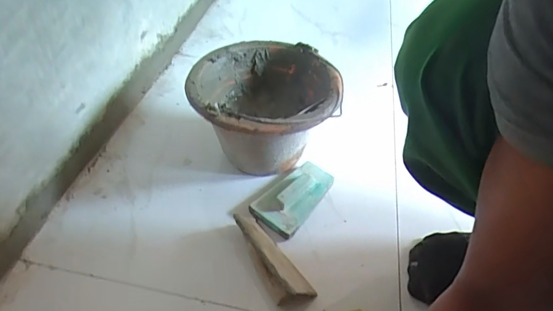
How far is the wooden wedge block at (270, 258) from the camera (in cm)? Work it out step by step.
Endpoints: (234, 213), (303, 297)
True span ≈ 15.6 cm
Apparent span = √((303 − 234)² + (297 − 213)²) = 109 px
Focal length ≈ 380 px
Distance from the camera = focal length × true span ÷ apparent span = 380 × 15.6 ÷ 109 = 54.4 cm
